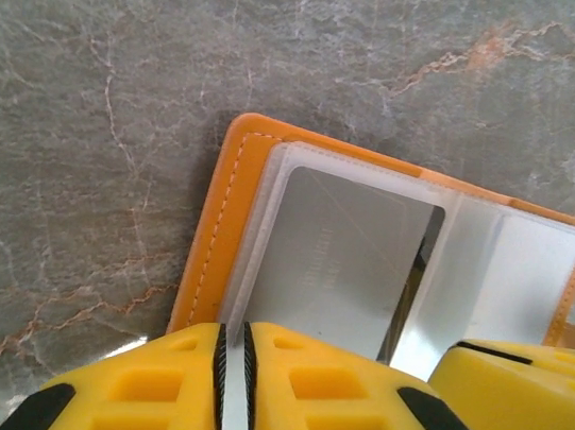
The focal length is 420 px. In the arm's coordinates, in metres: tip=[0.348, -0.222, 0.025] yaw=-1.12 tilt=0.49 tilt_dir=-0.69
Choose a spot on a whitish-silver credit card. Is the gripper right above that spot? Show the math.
Whitish-silver credit card: at (336, 251)
Going straight down, the gripper lands at: (226, 331)
Offset right in the picture: about 0.030 m
Offset up in the picture: about 0.014 m
Picture right, in the arm's axes = (cos(yaw), sin(yaw)) = (cos(-1.12), sin(-1.12)) = (0.436, -0.900)
Picture up, in the arm's axes = (-sin(yaw), cos(yaw)) = (0.900, 0.436)
Move = offset right * picture right + offset up * picture up = 0.030 * (0.436, -0.900) + 0.014 * (0.900, 0.436) = (0.026, -0.021) m
Target = tip + move = (0.348, -0.222) + (0.026, -0.021) = (0.374, -0.243) m
Length of the move = sqrt(0.026^2 + (-0.021)^2) = 0.033 m
Lined up (within 0.02 m)? 0.033 >= 0.02, so no
